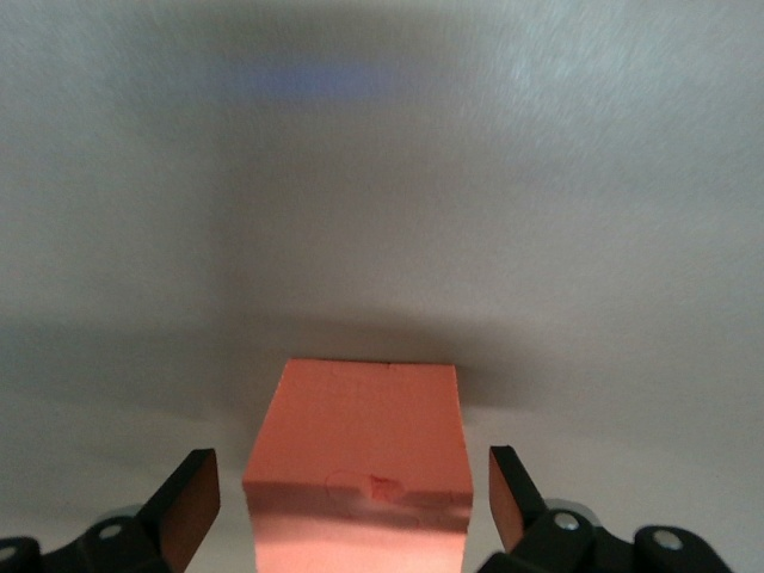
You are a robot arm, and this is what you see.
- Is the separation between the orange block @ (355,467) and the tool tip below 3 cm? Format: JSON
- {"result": false}
